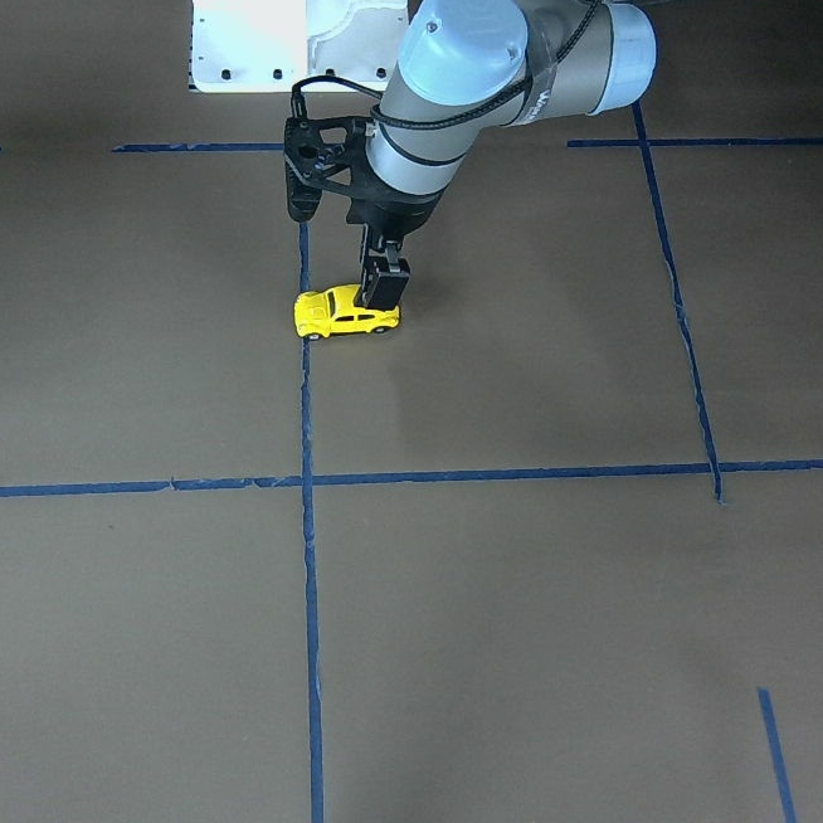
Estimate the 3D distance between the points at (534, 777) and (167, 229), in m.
0.647
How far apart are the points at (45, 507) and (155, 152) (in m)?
0.416
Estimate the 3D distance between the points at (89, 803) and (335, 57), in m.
0.816
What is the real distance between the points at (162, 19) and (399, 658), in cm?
79.9
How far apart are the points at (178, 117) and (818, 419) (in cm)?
77.1
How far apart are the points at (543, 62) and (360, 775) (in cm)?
58.0
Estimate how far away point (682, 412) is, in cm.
88.2
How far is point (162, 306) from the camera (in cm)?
90.1
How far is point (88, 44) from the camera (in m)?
1.043
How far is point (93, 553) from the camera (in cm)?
80.1
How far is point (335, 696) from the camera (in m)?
0.754
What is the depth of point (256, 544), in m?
0.809
